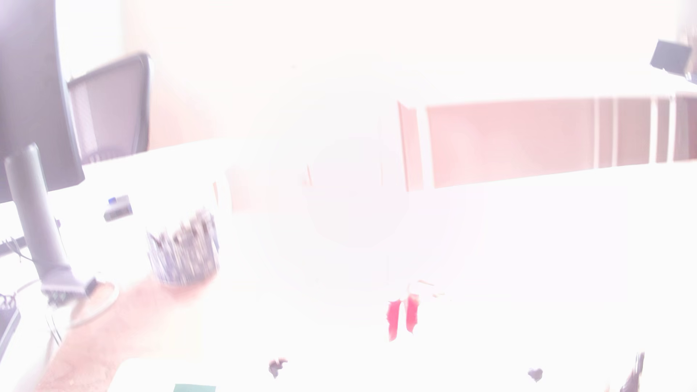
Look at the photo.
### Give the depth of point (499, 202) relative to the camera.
56.1 centimetres

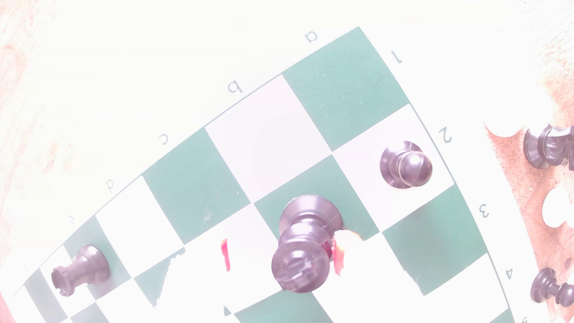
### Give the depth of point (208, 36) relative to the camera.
14.7 centimetres

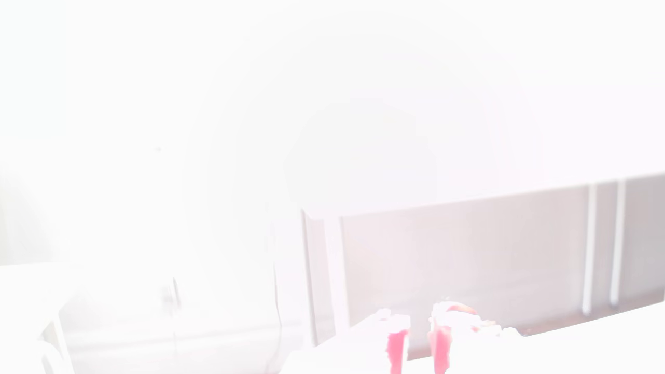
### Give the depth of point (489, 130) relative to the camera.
185.1 centimetres

